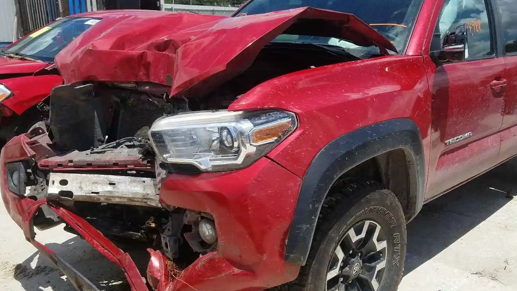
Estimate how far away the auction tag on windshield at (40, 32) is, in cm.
662.7
